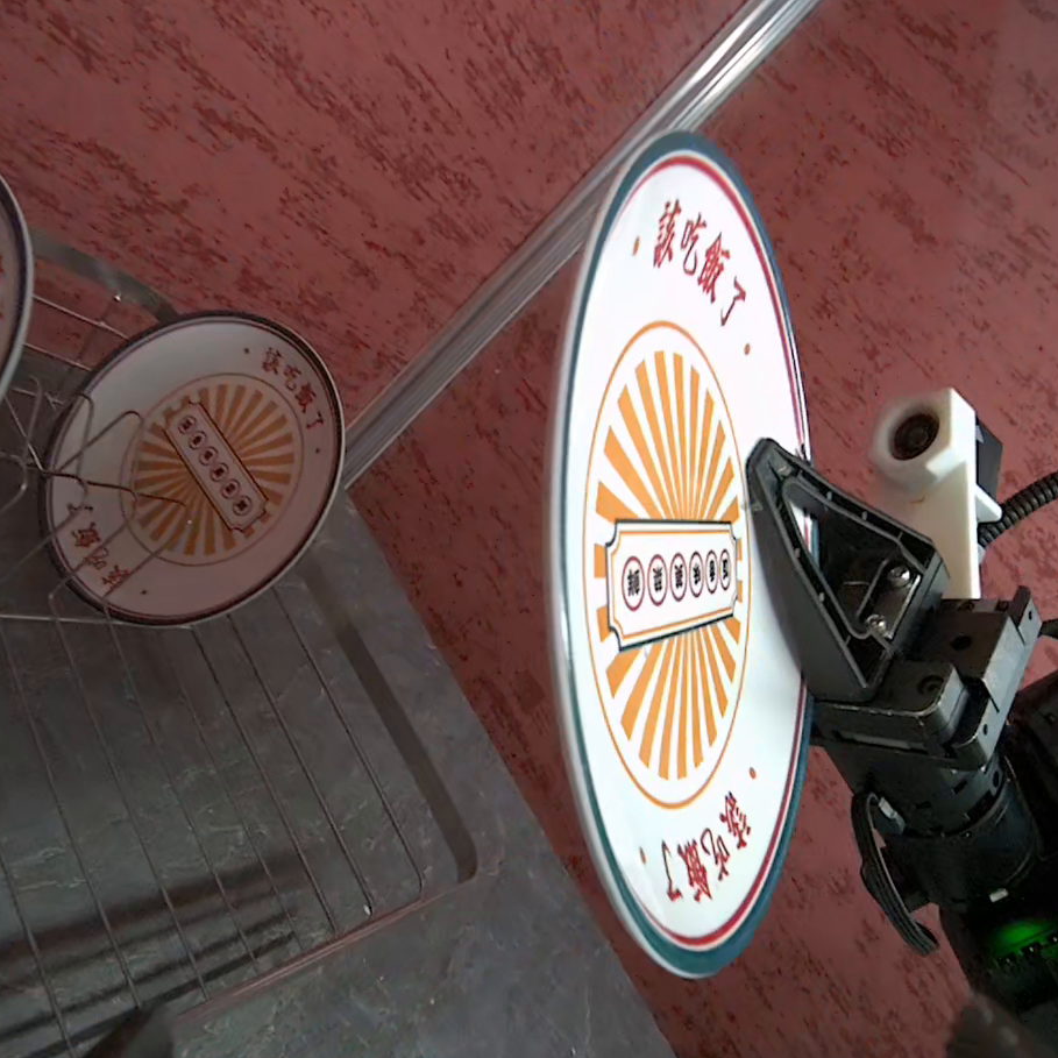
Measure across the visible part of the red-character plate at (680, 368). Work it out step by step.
True size ≈ 16.2 cm
Endpoints: (676, 972), (679, 134)
Size in the image = sqrt((679 - 676)^2 + (972 - 134)^2) = 838 px
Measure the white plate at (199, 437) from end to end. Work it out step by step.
True size ≈ 17.8 cm
Endpoints: (90, 601), (296, 337)
Size in the image = sqrt((296 - 90)^2 + (601 - 337)^2) = 335 px
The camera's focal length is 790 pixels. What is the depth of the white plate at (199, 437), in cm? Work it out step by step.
Depth = focal length * true size / size in the image = 790 * 17.8 / 335 = 42.0 cm
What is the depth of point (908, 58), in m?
0.729
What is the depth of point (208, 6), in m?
0.479
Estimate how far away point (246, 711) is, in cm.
50.5
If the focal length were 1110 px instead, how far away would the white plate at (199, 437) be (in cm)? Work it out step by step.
Depth = focal length * true size / size in the image = 1110 * 17.8 / 335 = 59.0 cm
